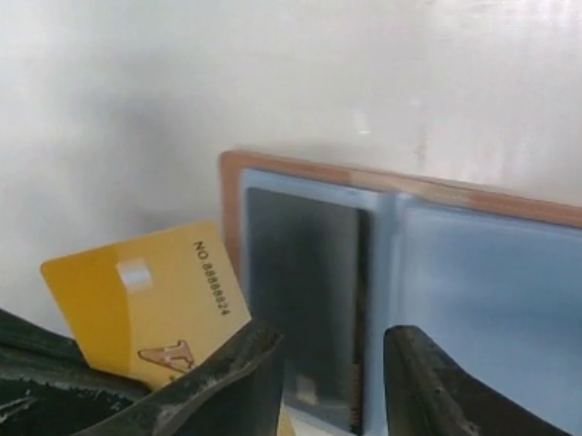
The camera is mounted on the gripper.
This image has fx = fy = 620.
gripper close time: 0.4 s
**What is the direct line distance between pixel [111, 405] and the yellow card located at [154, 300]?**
Looks like 3.7 centimeters.

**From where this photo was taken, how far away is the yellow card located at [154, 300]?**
Close to 18.7 centimeters.

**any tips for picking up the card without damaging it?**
grip it gently by its edges and don't bend it.

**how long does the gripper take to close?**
the gripper takes 0.4 s to close.

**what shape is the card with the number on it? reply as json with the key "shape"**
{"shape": "rectangle with rounded corners"}

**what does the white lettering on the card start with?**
the lettering is actually dark, not white, and it starts with "no."

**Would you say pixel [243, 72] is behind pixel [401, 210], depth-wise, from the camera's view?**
yes

